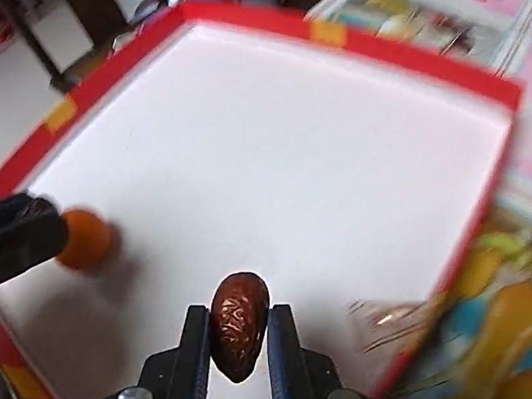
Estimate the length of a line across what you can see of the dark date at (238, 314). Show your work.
True size ≈ 3.2 cm
Endpoints: (229, 379), (245, 272)
Size in the image = √((245 − 229)² + (379 − 272)²) = 108 px
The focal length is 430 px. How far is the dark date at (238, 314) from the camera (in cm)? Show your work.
Distance = focal length × true size / size in the image = 430 × 3.2 / 108 = 12.7 cm
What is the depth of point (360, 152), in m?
0.212
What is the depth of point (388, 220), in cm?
18.8
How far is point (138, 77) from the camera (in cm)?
30.8
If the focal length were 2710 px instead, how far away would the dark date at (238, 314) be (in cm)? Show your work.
Distance = focal length × true size / size in the image = 2710 × 3.2 / 108 = 80.3 cm
